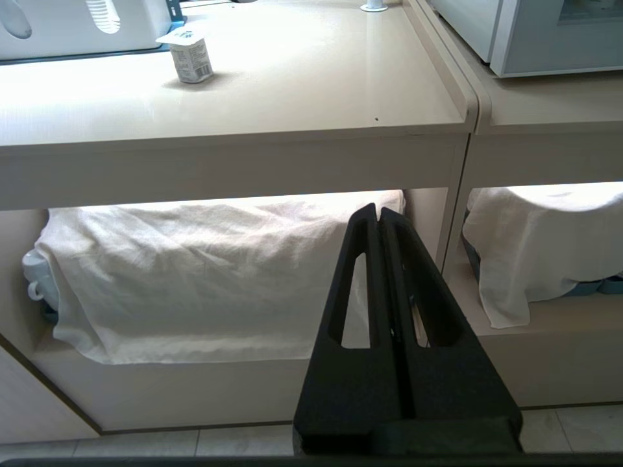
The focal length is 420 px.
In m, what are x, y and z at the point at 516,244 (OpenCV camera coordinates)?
(0.412, 0.021, 0.813)

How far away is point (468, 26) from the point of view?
68.8cm

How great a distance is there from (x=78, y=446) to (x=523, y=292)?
1186mm

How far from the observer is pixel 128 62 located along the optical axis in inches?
27.90

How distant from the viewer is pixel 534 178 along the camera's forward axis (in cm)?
55.3

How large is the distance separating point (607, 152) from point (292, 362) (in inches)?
26.97

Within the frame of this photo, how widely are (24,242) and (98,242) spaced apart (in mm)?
161

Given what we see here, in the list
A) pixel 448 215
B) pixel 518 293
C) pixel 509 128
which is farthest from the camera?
pixel 518 293

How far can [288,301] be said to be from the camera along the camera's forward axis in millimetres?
850

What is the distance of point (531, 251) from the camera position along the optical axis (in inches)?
31.38

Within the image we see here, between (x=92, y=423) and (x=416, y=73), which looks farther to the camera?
(x=92, y=423)

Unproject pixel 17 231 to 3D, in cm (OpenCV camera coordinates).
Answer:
(-58.2, -0.4, 87.4)

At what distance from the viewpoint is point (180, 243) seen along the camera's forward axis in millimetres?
851

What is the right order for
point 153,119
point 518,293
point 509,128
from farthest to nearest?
1. point 518,293
2. point 153,119
3. point 509,128

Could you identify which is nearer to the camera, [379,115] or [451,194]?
[379,115]

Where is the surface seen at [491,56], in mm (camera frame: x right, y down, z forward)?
(257, -253, 583)

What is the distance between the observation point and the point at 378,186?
56.9 centimetres

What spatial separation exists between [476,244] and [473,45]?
0.425 meters

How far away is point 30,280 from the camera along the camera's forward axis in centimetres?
85.9

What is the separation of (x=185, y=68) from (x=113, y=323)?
0.558 metres

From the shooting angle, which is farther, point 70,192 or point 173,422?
point 173,422

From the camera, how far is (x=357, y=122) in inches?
20.35

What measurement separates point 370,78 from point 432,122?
15.1 cm
